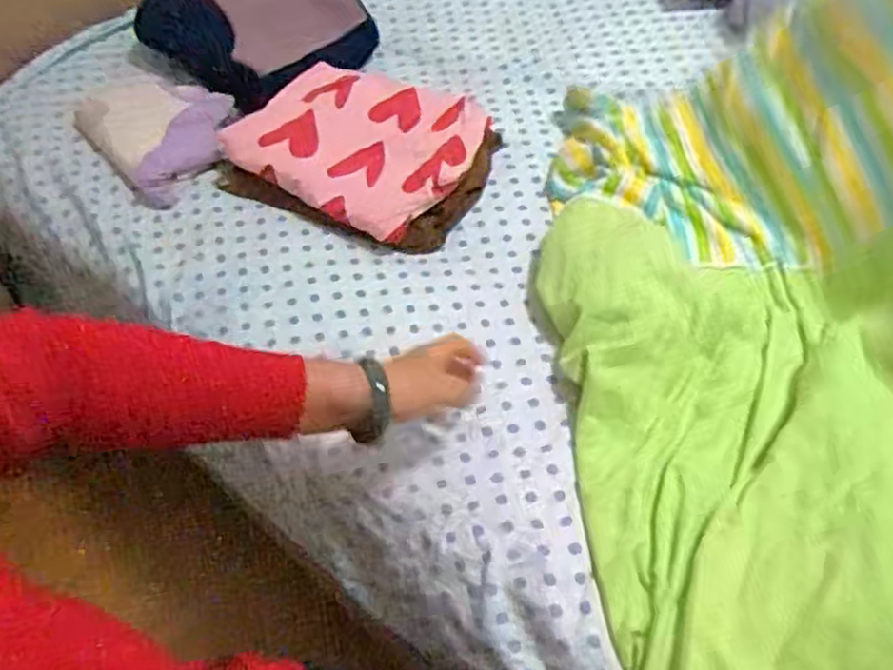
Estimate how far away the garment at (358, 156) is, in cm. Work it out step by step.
Edge pixels: (227, 125), (470, 208)
Actual size ≈ 30.7 cm
Size in pixels = √((470 − 227)² + (208 − 125)²) = 257 px
Focal length ≈ 730 px
Depth = focal length × actual size / size in pixels = 730 × 30.7 / 257 = 87.2 cm
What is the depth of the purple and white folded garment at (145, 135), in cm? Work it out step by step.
Edge pixels: (82, 98), (176, 199)
Actual size ≈ 17.1 cm
Size in pixels = √((176 − 82)² + (199 − 98)²) = 138 px
Depth = focal length × actual size / size in pixels = 730 × 17.1 / 138 = 90.5 cm
